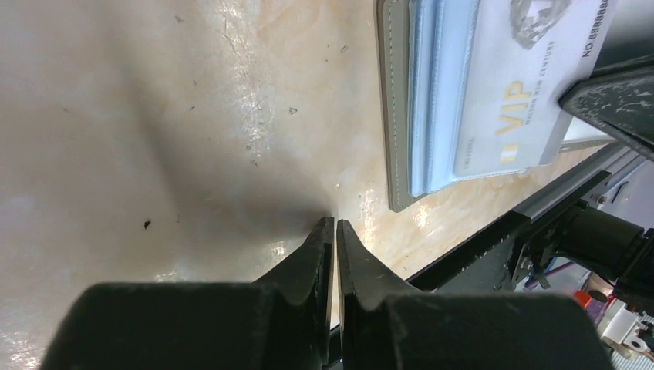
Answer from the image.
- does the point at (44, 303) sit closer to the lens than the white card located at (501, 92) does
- yes
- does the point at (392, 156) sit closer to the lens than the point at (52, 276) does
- no
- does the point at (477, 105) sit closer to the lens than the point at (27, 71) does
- no
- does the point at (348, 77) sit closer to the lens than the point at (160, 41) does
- no
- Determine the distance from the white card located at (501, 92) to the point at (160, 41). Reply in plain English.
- Between the white card located at (501, 92) and the point at (160, 41), the distance is 13.6cm.
